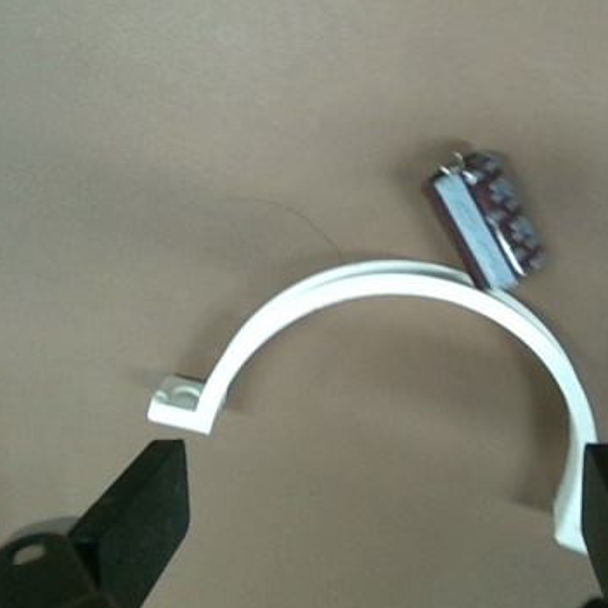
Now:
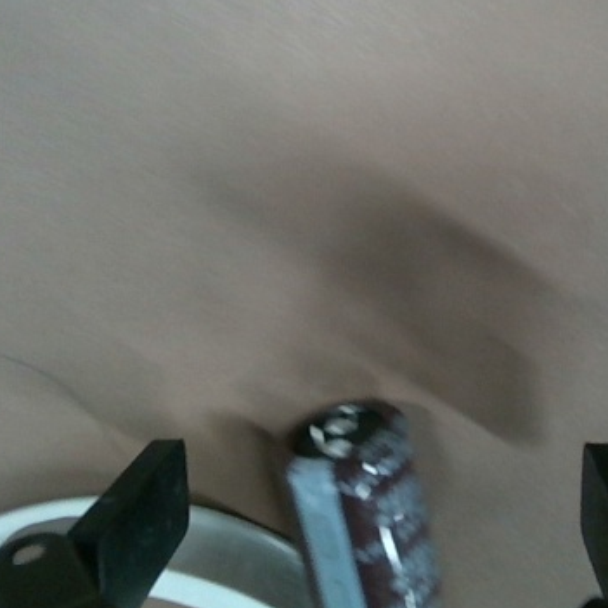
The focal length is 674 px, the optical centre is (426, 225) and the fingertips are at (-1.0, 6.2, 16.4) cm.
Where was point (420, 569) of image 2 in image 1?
[526, 230]
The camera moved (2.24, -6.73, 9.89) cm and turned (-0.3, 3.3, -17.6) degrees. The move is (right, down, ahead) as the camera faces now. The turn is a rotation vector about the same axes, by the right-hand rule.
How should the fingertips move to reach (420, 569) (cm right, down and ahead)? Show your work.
In image 1: (526, 230)
Lens distortion: small
With the camera's turn undone = (526, 230) rotated by (0.3, -3.3, 17.6) degrees = (482, 250)
Shift in y = 250 − 569 = -319 px
Pixels from centre = 250 − 225 = 25 px
Depth = (focal length × move down − pixels from centre × move ahead) / shift = (674 × (-6.73) − 25 × 9.89) / (-319) = (-4536.02 − 247.25) / (-319) = -4783.27 / (-319) = 15.0 cm
Right of the camera = (x − centre x) × depth / focal length = (420 − 426) × 15.0 / 674 = -0.1 cm
Down from the camera = (y − centre y) × depth / focal length = (569 − 225) × 15.0 / 674 = 7.7 cm
Offset = (right, down, depth) − fingertips = (-0.1, 7.7, 15.0) − (-1.0, 6.2, 16.4) = (0.9, 1.5, -1.4) cm
Would closing now pinch that exact spot? maybe
